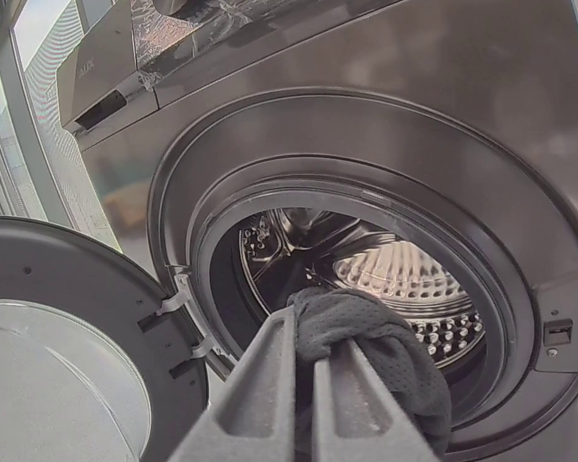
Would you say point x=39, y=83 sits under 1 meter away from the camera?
Nope.
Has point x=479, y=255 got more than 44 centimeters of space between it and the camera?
Nope.
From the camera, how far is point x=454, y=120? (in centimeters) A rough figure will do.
16 centimeters.
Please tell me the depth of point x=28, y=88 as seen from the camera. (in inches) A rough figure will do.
76 inches.
